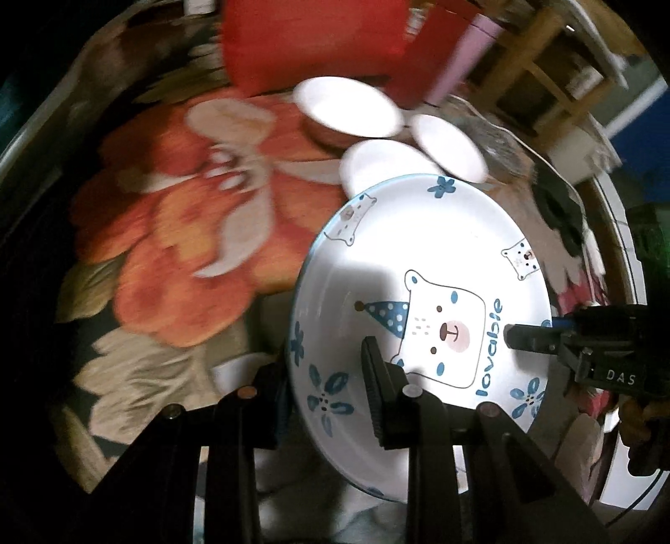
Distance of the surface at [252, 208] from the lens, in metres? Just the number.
0.213
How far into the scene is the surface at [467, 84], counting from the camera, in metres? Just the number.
0.508
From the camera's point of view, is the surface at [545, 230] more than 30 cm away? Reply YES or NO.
YES
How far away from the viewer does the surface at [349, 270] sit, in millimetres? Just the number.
126
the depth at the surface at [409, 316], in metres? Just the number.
0.138
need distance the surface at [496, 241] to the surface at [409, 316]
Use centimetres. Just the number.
8.5
